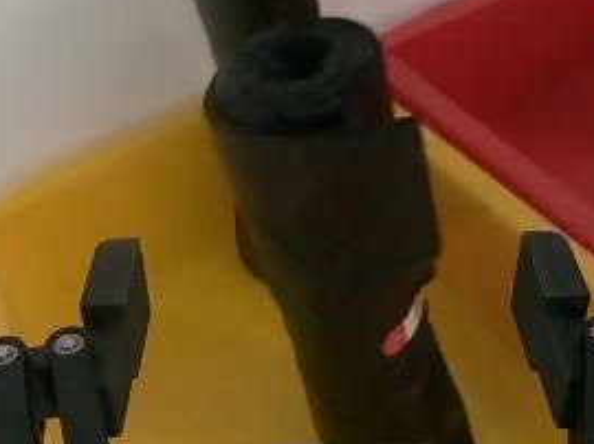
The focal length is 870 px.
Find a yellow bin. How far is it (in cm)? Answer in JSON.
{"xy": [181, 328], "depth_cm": 37.7}
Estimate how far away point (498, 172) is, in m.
0.316
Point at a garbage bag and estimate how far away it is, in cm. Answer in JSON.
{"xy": [342, 207], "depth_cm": 20.7}
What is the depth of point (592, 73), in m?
0.457
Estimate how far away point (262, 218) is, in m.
0.218
